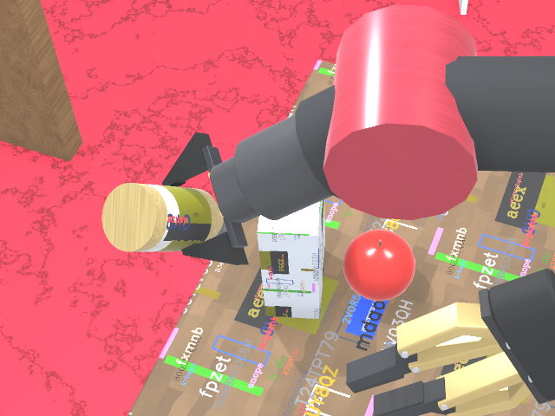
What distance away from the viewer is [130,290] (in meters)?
2.15

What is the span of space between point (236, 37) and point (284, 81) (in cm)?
19.8

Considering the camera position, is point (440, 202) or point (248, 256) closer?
point (440, 202)

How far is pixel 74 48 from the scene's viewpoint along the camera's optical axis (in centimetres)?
259.8

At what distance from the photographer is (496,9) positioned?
8.575 ft

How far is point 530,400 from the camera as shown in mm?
1074

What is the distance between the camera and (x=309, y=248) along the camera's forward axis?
103.7 cm

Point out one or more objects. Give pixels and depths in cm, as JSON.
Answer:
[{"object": "box", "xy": [293, 263], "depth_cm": 106.1}]

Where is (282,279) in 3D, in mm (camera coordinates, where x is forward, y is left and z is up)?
(1088, -5, -75)

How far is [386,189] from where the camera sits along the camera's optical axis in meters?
0.76

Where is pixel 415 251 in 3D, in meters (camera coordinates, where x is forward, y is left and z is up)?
(1.194, -0.160, -0.051)

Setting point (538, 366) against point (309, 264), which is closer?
point (538, 366)

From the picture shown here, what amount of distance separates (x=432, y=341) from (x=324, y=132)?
0.21m

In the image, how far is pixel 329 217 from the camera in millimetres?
1230

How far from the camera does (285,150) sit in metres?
0.79

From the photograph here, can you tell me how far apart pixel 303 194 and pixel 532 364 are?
0.808ft

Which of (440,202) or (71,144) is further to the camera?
(71,144)

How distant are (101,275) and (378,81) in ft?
5.04
